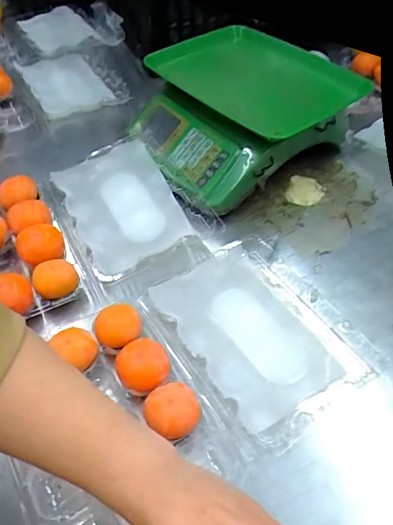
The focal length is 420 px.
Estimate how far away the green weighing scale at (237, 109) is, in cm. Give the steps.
Endpoints: (172, 180), (352, 70)
Actual span ~ 32.7 cm
Span in the image = sqrt((352 - 172)**2 + (180 - 70)**2) = 211 px
Depth = focal length * actual span / span in the image = 420 * 32.7 / 211 = 65.1 cm
